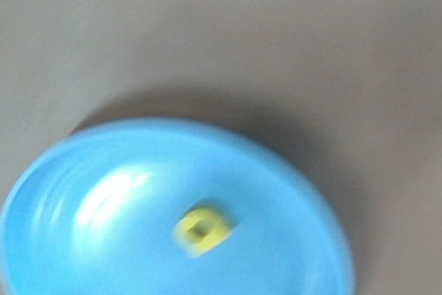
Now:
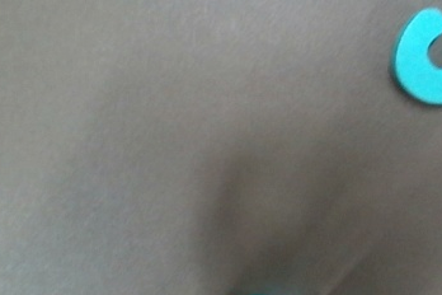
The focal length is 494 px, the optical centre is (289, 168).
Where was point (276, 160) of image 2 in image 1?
out of view
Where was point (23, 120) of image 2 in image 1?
out of view
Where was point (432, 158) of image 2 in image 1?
out of view
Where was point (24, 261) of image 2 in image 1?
out of view
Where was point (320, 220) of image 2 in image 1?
out of view
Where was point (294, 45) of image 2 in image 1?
out of view
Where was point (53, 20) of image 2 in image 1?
out of view
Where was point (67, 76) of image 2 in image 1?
out of view
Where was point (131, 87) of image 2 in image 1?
out of view
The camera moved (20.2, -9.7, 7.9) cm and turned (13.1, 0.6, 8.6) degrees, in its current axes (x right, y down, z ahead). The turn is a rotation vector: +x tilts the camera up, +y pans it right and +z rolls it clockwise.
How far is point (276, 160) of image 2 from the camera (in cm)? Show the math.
Match in image 1: out of view, so can't triangulate
Estimated depth ≈ 14.2 cm
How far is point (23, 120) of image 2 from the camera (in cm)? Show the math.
Match in image 1: out of view, so can't triangulate
Estimated depth ≈ 13.9 cm
